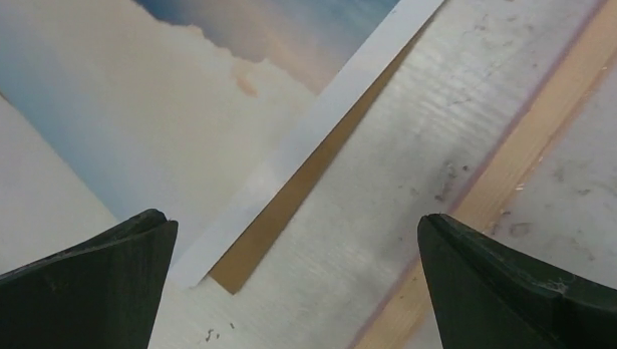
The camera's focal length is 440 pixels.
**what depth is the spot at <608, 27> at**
It's about 6.9 inches away.

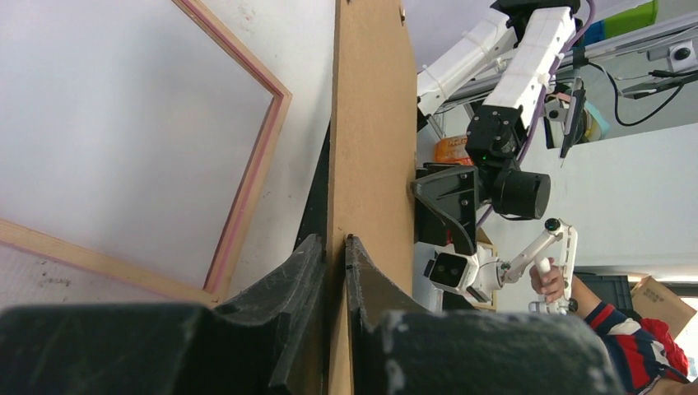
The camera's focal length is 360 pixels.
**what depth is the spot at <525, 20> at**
It's about 22.0 inches away.

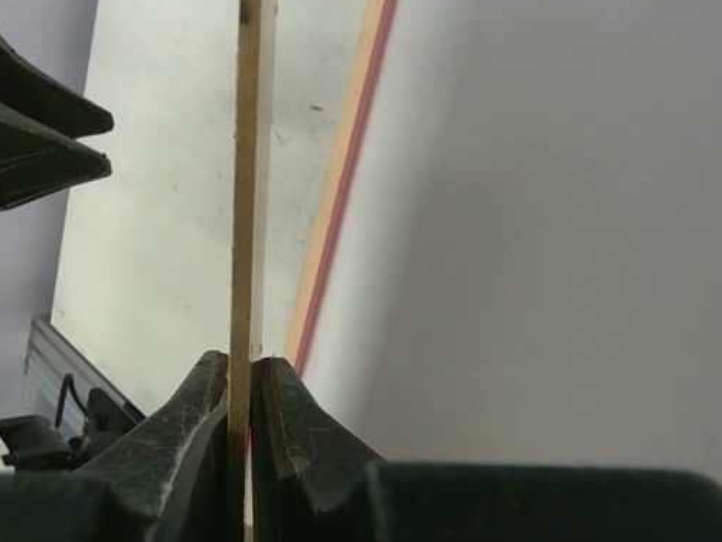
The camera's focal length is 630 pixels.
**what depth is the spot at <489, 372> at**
It's about 15.7 inches away.

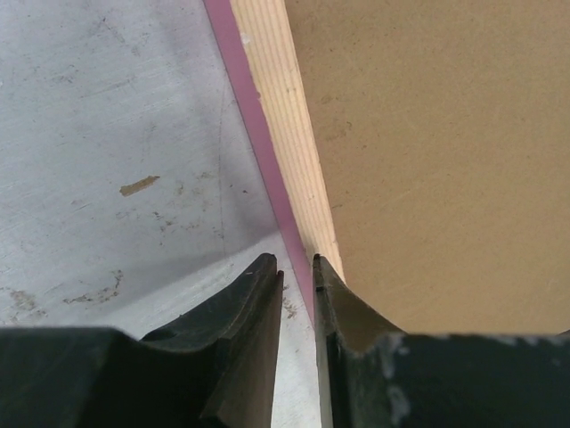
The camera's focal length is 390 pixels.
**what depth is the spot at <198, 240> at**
It's about 5.8 inches away.

